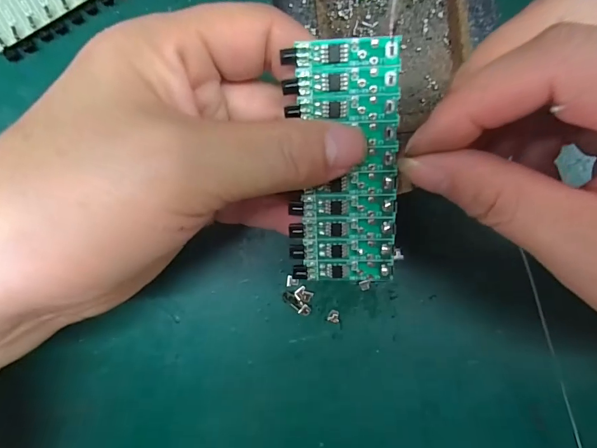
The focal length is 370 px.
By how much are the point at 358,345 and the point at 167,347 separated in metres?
0.091

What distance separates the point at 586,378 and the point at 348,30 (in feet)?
0.691

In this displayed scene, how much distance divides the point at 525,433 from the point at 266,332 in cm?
14.1

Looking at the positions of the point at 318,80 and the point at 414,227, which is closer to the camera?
the point at 318,80

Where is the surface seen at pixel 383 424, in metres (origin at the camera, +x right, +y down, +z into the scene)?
(0.041, 0.097, 0.177)

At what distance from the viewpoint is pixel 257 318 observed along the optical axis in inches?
6.95

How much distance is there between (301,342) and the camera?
17.7cm

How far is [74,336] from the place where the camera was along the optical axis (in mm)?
169

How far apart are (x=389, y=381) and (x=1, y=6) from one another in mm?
246

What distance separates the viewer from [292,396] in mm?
177

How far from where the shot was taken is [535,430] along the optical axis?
183 millimetres

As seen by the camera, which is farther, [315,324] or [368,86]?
[315,324]

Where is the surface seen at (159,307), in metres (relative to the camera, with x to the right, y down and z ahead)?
(-0.065, 0.039, 0.174)

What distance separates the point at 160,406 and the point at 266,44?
163mm

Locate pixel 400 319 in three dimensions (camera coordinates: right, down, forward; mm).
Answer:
(50, 47, 180)

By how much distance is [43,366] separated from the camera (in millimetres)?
168

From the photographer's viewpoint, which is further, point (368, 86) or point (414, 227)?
point (414, 227)

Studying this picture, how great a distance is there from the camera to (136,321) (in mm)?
173

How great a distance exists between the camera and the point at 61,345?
6.63 inches

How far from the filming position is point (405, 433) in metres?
0.178
